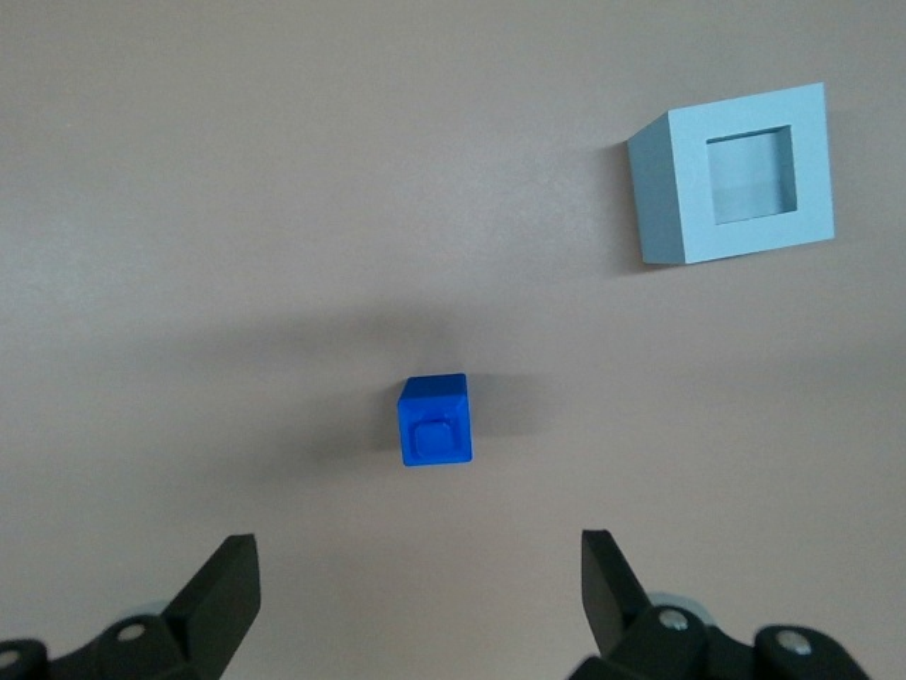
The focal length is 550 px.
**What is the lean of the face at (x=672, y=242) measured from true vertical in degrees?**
2 deg

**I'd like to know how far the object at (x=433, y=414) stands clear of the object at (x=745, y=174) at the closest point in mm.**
150 mm

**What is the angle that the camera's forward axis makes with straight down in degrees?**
8 deg

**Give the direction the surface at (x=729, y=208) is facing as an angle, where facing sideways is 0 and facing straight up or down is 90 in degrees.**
89 deg

